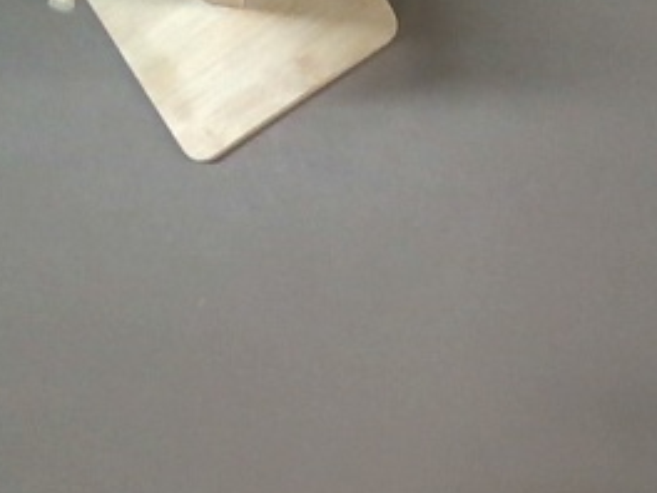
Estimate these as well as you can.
* **measured depth of pixel (x=172, y=212):** 65.5 centimetres
* **camera range to pixel (x=255, y=384):** 64.5 centimetres
* **range to pixel (x=28, y=449):** 67.3 centimetres
* **viewer distance to pixel (x=48, y=449):** 67.0 centimetres
* **pixel (x=568, y=270) camera range:** 60.9 centimetres
* **pixel (x=182, y=422) distance from lens:** 65.3 centimetres
